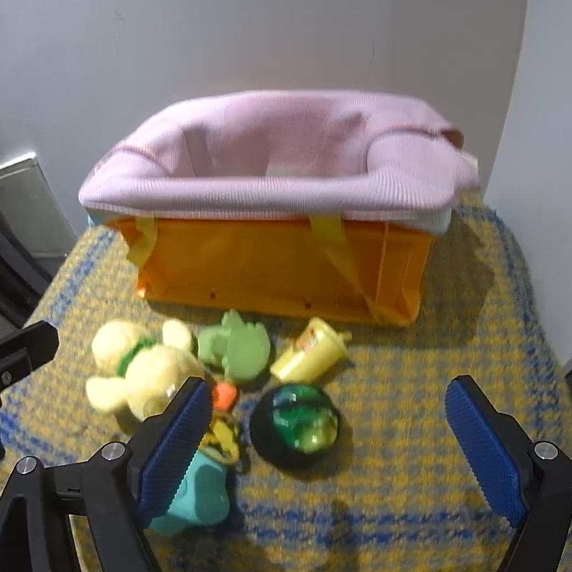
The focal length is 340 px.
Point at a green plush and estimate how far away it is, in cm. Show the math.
Position in the image: (235, 346)
Edge pixels: (211, 326), (264, 368)
Size in the image = √((264 − 211)² + (368 − 326)²) = 68 px
Physical size ≈ 5.6 cm
Depth = focal length × physical size ÷ size in the image = 340 × 5.6 ÷ 68 = 28.0 cm
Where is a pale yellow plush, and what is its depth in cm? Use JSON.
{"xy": [158, 369], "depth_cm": 20.9}
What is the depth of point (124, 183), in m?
0.22
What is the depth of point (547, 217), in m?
0.32
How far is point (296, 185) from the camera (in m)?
0.20
